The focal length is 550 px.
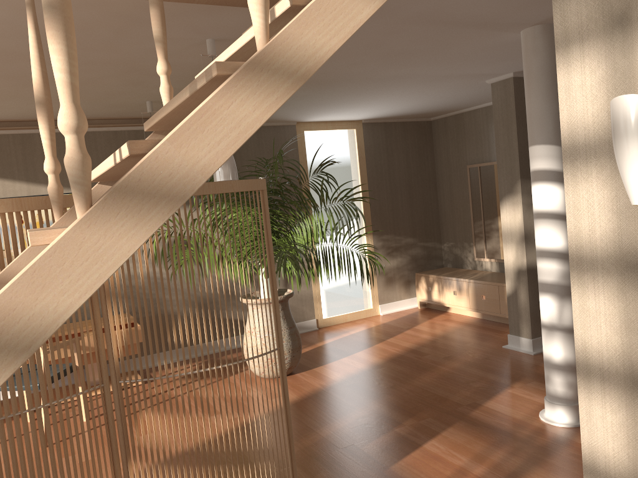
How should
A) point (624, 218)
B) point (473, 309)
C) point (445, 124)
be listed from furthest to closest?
1. point (445, 124)
2. point (473, 309)
3. point (624, 218)

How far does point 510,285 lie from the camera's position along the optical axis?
16.2 feet

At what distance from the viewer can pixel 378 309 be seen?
6.87 meters

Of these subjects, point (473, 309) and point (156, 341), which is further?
point (473, 309)

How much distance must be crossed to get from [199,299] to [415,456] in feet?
10.7

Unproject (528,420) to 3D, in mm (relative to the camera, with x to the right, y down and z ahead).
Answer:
(1325, 1147, 3491)

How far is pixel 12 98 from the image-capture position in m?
4.07

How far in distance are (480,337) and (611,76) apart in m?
4.25

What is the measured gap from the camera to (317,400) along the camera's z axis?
4.20 metres

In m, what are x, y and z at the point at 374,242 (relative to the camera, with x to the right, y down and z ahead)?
(0.68, 0.04, 6.81)

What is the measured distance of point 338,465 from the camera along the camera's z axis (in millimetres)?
3159

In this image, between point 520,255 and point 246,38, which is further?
point 520,255

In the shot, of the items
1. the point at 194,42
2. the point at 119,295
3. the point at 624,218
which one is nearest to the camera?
the point at 624,218

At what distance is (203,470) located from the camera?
2.32 metres

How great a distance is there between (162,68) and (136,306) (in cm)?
390

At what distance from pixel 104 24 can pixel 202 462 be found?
211 centimetres

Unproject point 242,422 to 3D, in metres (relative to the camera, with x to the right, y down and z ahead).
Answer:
(-0.54, 1.30, 3.91)

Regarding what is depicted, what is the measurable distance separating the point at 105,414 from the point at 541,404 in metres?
2.80

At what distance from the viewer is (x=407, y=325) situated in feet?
20.4

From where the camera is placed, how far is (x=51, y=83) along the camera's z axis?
3.75 metres

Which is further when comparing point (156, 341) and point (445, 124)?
point (445, 124)

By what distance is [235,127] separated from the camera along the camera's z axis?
1.20 metres

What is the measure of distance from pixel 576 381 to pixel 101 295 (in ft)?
9.11
